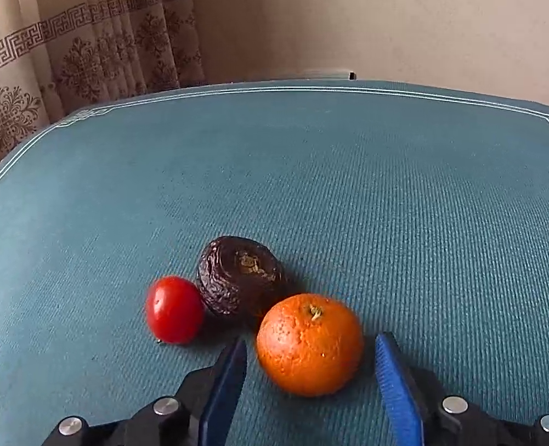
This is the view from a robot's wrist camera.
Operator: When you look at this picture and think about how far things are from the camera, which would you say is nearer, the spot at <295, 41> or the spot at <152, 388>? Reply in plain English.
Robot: The spot at <152, 388> is closer to the camera.
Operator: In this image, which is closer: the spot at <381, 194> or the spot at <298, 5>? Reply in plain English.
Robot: The spot at <381, 194> is closer to the camera.
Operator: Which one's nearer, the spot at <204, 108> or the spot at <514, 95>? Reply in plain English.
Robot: The spot at <204, 108>.
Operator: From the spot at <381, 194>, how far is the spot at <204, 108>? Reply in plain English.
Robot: Somewhere around 22.9 cm.
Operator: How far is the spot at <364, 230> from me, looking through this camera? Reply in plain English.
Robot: 18.3 cm.
